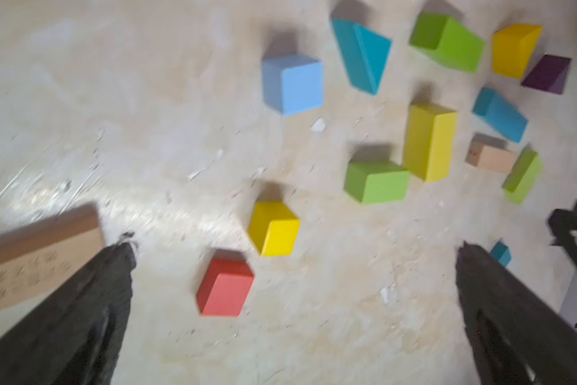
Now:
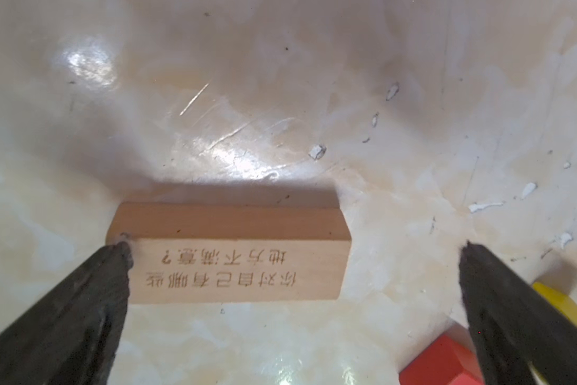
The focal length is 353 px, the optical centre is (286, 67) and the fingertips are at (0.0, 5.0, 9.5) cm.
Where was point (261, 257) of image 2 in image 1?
[39, 261]
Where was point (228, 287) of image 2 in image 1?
[22, 290]
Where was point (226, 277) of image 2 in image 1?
[18, 284]
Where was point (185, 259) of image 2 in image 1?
out of view
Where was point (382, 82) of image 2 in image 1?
[90, 131]
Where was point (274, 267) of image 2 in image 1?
[51, 263]
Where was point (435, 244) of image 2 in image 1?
[176, 207]
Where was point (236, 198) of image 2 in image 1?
[17, 235]
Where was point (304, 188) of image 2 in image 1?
[67, 210]
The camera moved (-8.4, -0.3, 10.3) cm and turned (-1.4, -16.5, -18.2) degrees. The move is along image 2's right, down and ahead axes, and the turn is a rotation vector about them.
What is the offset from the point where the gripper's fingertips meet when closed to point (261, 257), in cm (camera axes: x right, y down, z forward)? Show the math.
Same point in image 1: (39, 261)
Lens distortion: small
With the camera's turn undone = (39, 261) rotated by (1.4, 16.5, 18.2) degrees = (131, 164)
Disparity in x = 131 − 261 = -130 px
Pixels from centre = 131 − 286 = -155 px
Depth = (focal length × move right − pixels from centre × move ahead) / disparity = (353 × (-8.4) − (-155) × 10.3) / (-130) = (-2965.2 − (-1596.5)) / (-130) = -1368.7 / (-130) = 10.5 cm
Right of the camera ≈ -0.7 cm
Down from the camera ≈ 5.3 cm
From the fingertips = (right, down, depth) − fingertips = (-0.7, 5.3, 10.5) − (0.0, 5.0, 9.5) = (-0.7, 0.3, 1.0) cm
Between the fingers? maybe
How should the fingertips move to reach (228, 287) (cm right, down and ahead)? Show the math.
Same point in image 1: (22, 290)
Lens distortion: small
With the camera's turn undone = (22, 290) rotated by (1.4, 16.5, 18.2) degrees = (114, 181)
Disparity in x = 114 − 228 = -114 px
Pixels from centre = 114 − 286 = -172 px
Depth = (focal length × move right − pixels from centre × move ahead) / disparity = (353 × (-8.4) − (-172) × 10.3) / (-114) = (-2965.2 − (-1771.6)) / (-114) = -1193.6 / (-114) = 10.5 cm
Right of the camera ≈ -1.7 cm
Down from the camera ≈ 6.1 cm
From the fingertips = (right, down, depth) − fingertips = (-1.7, 6.1, 10.5) − (0.0, 5.0, 9.5) = (-1.7, 1.1, 1.0) cm
Between the fingers? maybe
